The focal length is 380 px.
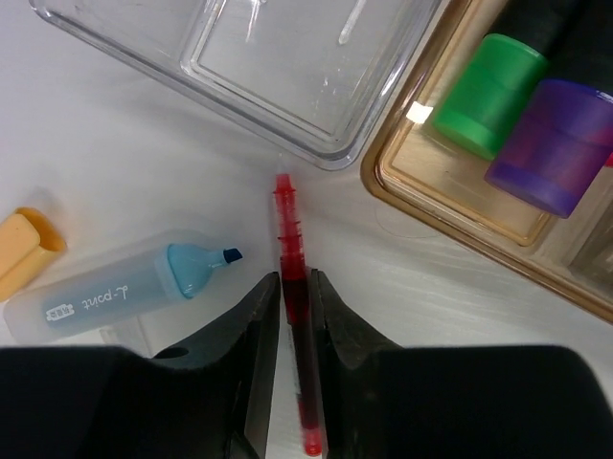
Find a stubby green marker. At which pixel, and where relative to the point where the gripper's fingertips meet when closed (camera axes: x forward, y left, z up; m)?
(488, 80), offset (-0.028, -0.063, 0.068)

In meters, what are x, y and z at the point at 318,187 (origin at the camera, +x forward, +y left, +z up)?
(0.146, -0.004, 0.017)

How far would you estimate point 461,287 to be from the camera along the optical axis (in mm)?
148

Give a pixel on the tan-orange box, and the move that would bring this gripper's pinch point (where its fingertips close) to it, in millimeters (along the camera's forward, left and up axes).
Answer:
[431, 205], offset (-6, -52, 30)

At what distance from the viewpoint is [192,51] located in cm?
14.3

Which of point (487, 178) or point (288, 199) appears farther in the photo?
point (288, 199)

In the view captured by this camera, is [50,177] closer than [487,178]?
No

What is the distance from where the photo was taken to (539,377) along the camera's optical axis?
0.032m

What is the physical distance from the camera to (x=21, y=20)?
14.6cm

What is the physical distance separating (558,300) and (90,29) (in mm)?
210

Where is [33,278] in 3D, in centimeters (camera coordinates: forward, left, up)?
(16.0, 11.7, -2.0)

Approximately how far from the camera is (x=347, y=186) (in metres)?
0.145

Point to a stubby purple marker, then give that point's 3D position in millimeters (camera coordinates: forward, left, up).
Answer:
[556, 143], at (108, -72, 26)

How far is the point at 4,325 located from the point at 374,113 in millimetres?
184

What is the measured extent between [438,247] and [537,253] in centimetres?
3.7

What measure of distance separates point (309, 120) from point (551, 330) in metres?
0.125

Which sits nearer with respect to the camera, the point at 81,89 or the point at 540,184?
the point at 540,184

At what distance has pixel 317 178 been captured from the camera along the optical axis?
14.6cm

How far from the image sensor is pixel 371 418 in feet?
0.104

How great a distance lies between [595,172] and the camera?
10.9cm

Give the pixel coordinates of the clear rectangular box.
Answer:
(288, 67)
